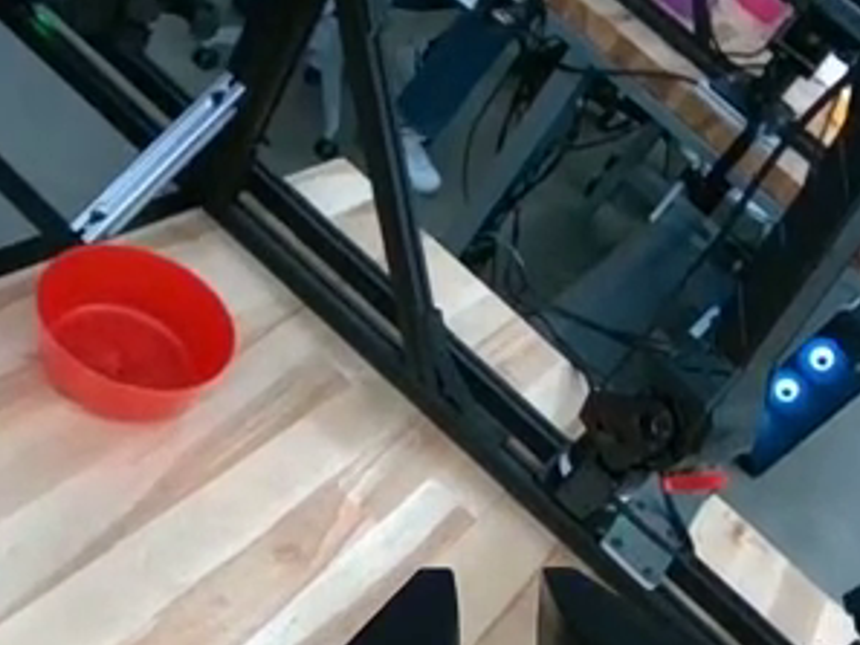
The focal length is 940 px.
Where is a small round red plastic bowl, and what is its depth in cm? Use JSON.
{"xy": [137, 336], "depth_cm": 60.7}
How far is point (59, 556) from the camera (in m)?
0.495
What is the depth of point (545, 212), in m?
2.576
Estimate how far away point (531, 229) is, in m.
2.478
